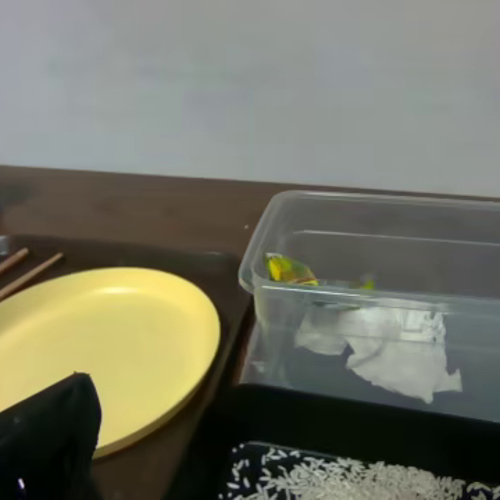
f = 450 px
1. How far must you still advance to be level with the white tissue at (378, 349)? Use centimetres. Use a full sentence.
Moving straight along its axis, the tool tip reaches the level of the white tissue at (378, 349) after 15.1 centimetres.
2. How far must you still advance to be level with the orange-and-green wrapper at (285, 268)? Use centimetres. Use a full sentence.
Moving straight along its axis, the tool tip reaches the level of the orange-and-green wrapper at (285, 268) after 17.7 centimetres.
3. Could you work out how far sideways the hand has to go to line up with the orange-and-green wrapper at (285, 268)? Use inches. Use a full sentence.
The lateral move that lines the hand up with the orange-and-green wrapper at (285, 268) is 0.7 inches to the left.
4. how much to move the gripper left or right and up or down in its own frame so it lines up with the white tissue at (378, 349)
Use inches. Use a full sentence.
The alignment correction needed for the white tissue at (378, 349) in the gripper's frame is 1.6 inches to the right and 3.8 inches down.
